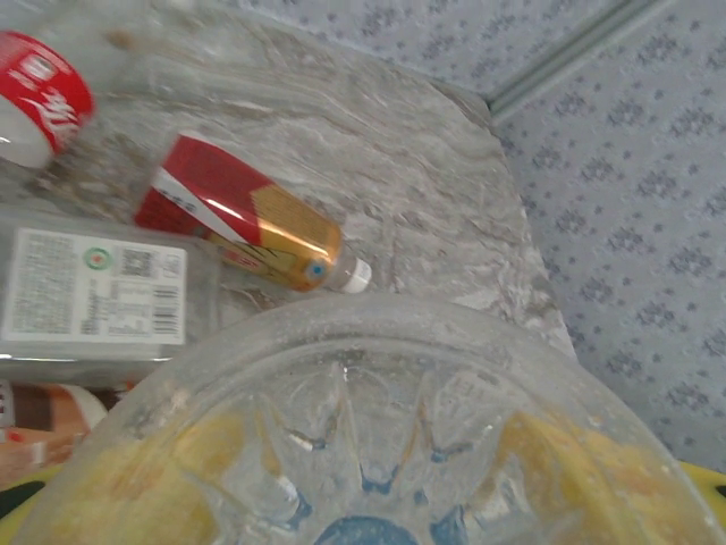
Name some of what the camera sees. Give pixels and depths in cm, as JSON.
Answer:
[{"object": "red-and-gold bottle", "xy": [245, 220], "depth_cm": 30.1}, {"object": "white-labelled bottle", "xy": [95, 283], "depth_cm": 24.2}, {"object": "red-labelled bottle", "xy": [33, 95], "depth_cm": 24.4}]

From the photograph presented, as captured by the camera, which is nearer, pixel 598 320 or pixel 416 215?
pixel 416 215

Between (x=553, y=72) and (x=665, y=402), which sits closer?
(x=665, y=402)

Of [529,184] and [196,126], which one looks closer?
[196,126]

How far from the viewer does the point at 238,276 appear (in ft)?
1.16

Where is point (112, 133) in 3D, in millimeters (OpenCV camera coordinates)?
(-190, -104, 327)

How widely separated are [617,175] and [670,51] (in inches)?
6.69

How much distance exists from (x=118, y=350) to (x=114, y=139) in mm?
174

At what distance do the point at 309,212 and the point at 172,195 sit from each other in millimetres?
97

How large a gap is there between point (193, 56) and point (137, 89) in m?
0.07

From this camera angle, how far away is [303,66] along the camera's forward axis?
1.586 ft

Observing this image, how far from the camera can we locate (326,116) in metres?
0.48

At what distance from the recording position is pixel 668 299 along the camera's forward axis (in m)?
0.61

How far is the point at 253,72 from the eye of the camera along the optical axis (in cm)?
43.6

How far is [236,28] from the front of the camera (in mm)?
440

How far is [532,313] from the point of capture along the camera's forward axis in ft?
1.99

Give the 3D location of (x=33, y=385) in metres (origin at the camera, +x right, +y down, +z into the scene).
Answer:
(-0.165, 0.055, 0.216)

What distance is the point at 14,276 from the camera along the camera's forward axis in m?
0.22
